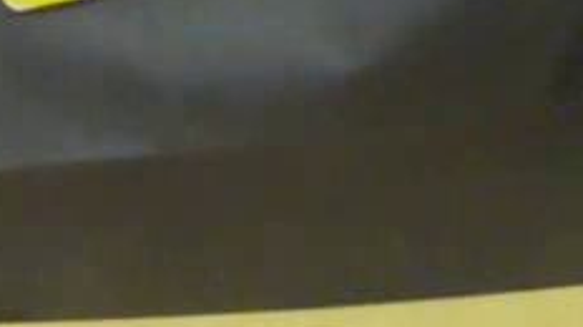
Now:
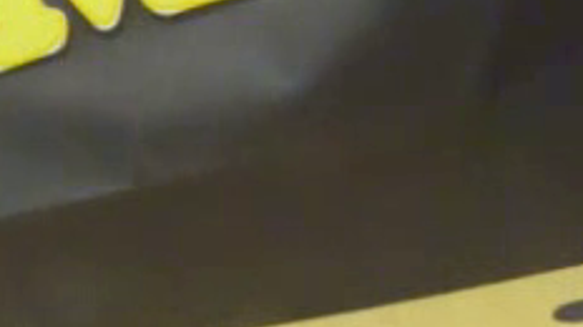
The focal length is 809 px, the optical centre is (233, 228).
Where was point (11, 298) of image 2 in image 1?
[10, 252]
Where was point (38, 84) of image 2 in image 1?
[65, 28]
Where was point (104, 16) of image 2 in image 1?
out of view
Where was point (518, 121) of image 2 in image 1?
[577, 131]
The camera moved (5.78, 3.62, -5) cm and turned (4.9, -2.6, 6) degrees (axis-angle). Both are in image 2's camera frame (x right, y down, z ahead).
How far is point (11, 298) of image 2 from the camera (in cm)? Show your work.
Match in image 1: (10, 252)
Lens distortion: too large to triangulate
Depth by eye ~ 84.0 cm
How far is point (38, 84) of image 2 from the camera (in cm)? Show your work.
Match in image 1: (65, 28)
Lens distortion: too large to triangulate
Depth by eye ~ 80.3 cm
